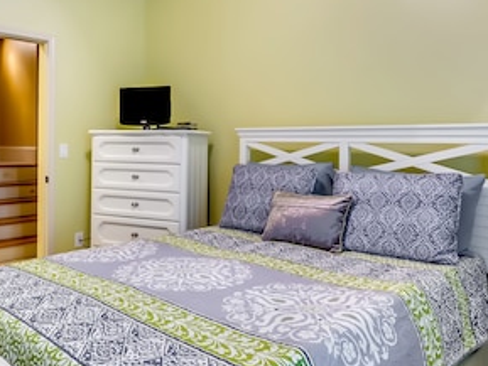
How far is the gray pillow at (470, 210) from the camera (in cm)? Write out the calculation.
Edge pixels: (477, 175), (459, 254)
Physical size ~ 39.5 cm
Size in pixels = sqrt((477 - 459)**2 + (254 - 175)**2) = 81 px
Focal length ~ 480 px
Depth = focal length * physical size / size in pixels = 480 * 39.5 / 81 = 234.1 cm
